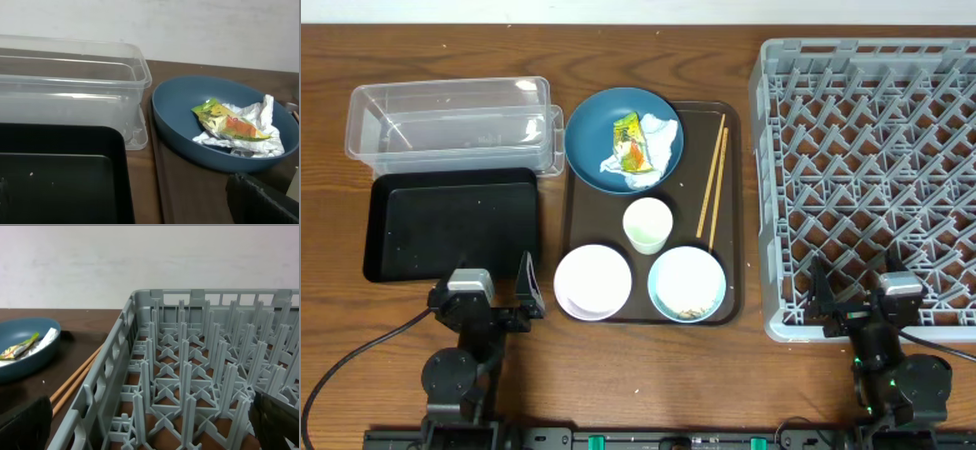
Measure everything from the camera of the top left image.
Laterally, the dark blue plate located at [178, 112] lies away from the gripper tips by 101 millimeters to the right.
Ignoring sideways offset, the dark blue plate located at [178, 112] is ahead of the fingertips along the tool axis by 291 millimeters.
